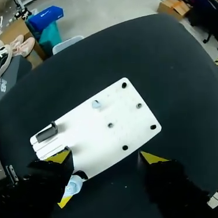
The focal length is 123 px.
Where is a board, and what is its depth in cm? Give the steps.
Location: (103, 129)
Opposite edges: (77, 106), (114, 164)
Apparent size = √((114 − 77)² + (164 − 106)²) = 69 px
Physical size ≈ 16.0 cm
Depth = focal length × physical size / apparent size = 123 × 16.0 / 69 = 28.5 cm
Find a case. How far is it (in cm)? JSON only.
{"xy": [73, 184], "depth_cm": 14.1}
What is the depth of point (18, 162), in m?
0.26
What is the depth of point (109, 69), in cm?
31.5
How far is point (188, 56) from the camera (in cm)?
32.5
